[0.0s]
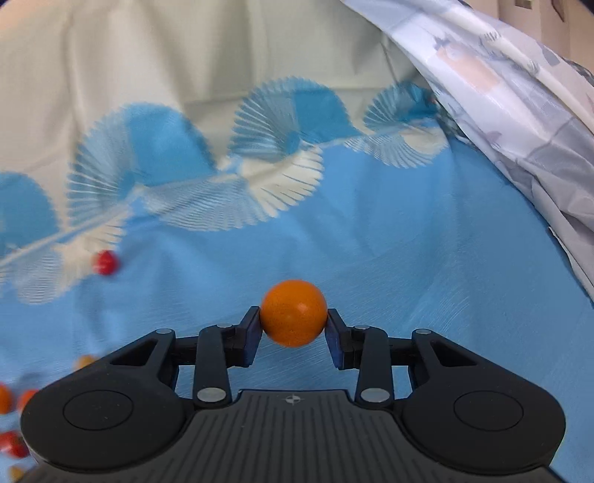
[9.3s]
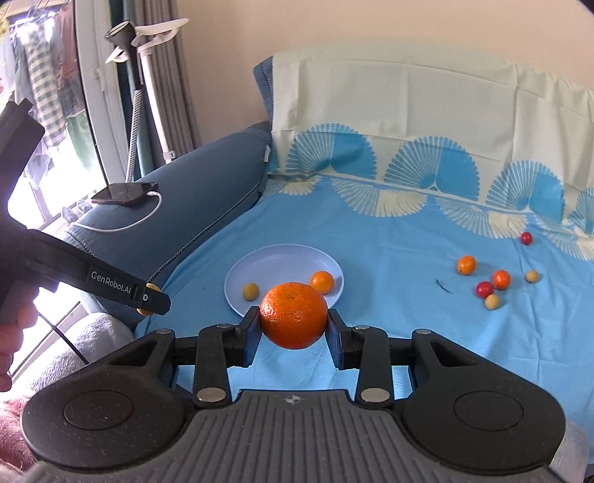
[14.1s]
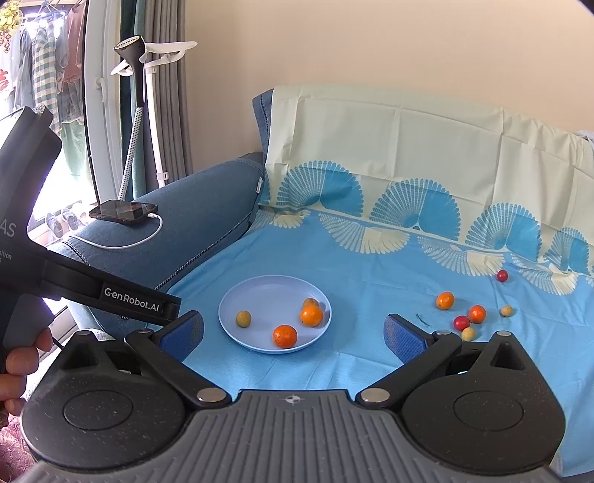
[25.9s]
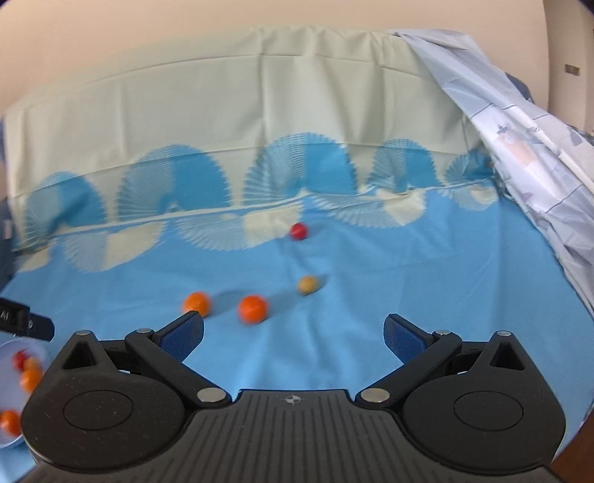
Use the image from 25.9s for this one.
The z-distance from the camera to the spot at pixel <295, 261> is 448 mm.
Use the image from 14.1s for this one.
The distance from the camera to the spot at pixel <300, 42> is 788 mm.
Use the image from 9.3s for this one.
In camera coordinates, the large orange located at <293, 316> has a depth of 119 mm.
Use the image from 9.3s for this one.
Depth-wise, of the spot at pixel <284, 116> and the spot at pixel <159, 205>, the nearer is the spot at pixel <159, 205>.
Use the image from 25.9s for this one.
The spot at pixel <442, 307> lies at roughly 344 mm from the camera.
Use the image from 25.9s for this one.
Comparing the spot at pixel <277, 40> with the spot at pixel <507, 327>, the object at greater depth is the spot at pixel <277, 40>.
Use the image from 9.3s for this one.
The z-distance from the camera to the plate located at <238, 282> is 477 mm.
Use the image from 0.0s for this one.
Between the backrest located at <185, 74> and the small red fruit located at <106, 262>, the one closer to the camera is the small red fruit.
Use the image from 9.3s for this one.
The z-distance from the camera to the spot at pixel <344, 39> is 688 mm.
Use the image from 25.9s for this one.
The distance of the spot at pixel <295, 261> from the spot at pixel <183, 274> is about 185 mm.
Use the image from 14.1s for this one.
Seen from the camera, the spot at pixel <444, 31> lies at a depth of 580 mm.
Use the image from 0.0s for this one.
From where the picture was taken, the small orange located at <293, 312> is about 120 mm away.
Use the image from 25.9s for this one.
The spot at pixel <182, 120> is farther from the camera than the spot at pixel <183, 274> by 90 mm.
